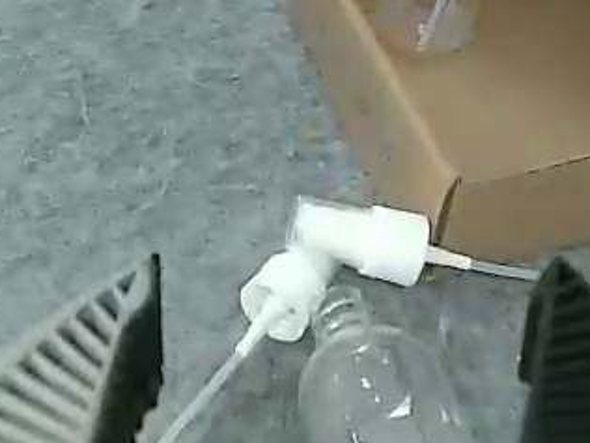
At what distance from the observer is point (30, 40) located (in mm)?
330

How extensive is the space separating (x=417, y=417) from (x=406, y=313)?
0.031 metres

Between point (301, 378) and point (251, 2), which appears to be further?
point (251, 2)

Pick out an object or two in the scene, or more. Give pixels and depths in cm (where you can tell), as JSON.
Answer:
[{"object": "uncapped clear bottle", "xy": [396, 425]}, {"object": "box", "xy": [555, 86], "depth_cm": 33.0}]

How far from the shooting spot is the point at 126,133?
11.69 inches

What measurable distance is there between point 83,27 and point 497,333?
201 mm

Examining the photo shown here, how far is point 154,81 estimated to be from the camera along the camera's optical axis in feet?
1.034

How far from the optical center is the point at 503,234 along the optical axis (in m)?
0.258

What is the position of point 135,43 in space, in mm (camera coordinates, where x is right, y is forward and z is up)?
(-64, 328, 71)

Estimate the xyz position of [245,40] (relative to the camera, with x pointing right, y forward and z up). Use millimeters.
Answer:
(-20, 328, 72)

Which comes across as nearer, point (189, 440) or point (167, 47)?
point (189, 440)

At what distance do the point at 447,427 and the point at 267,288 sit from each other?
2.49 inches

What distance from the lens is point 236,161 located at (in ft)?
0.947

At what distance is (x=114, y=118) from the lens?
0.990ft

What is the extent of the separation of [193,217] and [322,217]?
0.043 meters

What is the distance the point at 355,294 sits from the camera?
0.849ft

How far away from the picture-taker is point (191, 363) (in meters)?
0.246

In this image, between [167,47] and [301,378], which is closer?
[301,378]
